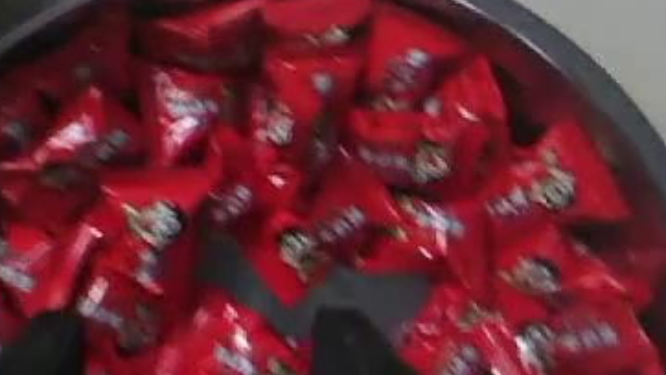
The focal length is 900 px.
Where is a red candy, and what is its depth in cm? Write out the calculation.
Location: (414, 50)
Endpoints: (373, 99), (427, 18)
Size in pixels = √((427 − 373)² + (99 − 18)²) = 97 px
True size ≈ 2.7 cm
Depth = focal length × true size / size in pixels = 900 × 2.7 / 97 = 25.1 cm
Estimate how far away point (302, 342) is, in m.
0.255
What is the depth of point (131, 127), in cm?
24.1
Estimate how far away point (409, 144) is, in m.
0.248
